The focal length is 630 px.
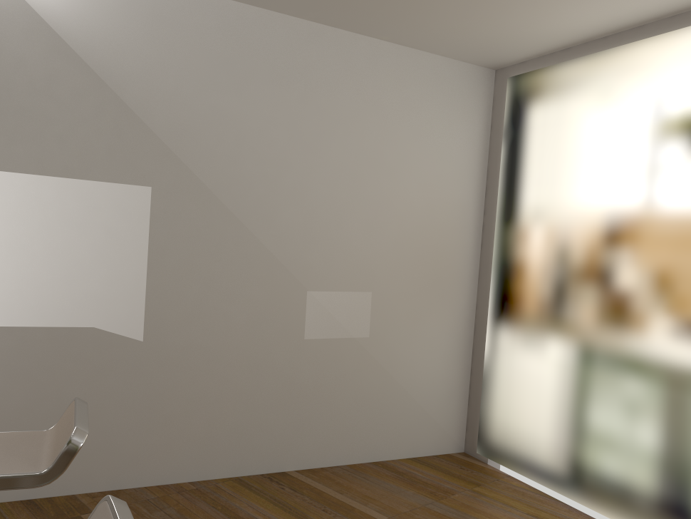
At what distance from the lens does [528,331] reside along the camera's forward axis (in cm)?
405

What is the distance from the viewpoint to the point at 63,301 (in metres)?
3.25

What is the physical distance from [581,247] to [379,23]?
5.88ft

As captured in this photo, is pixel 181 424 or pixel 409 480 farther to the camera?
pixel 409 480

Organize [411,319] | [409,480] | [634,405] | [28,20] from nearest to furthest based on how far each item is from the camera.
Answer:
[28,20], [634,405], [409,480], [411,319]

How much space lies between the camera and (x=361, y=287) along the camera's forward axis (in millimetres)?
4085

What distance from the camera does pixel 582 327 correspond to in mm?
3681

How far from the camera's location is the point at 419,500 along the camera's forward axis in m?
3.62

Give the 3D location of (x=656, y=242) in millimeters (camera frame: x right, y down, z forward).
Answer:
(1624, -87, 3295)

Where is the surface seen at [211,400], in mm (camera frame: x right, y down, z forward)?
(-775, 812, 3651)

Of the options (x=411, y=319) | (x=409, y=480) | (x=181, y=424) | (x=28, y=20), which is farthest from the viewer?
(x=411, y=319)

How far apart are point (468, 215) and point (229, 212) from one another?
175 cm

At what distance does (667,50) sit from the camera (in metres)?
3.30

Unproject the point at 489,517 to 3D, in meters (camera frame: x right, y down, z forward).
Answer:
(0.78, 1.41, 3.44)

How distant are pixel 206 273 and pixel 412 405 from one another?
5.62 ft

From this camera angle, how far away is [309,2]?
11.6ft

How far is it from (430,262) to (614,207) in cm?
126

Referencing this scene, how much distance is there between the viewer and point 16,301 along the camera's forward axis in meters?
3.15

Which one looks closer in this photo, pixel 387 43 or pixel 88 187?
pixel 88 187

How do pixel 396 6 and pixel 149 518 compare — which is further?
pixel 396 6

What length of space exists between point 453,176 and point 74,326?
2.59m

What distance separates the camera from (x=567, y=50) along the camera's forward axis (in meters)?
3.93

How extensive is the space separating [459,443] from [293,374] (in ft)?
4.75
